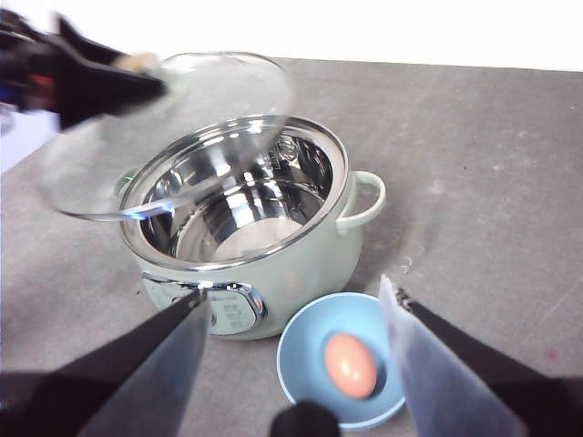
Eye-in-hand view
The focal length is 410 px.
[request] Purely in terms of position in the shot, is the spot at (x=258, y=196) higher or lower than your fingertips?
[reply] The spot at (x=258, y=196) is higher in the shot.
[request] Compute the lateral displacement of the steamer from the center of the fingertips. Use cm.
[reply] Left 2 centimeters.
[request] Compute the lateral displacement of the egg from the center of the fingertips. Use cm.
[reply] Right 5 centimeters.
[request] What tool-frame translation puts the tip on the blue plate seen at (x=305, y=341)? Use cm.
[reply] Right 1 centimeter, then down 18 centimeters, then forward 20 centimeters.
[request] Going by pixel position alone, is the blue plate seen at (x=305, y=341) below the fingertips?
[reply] Yes.
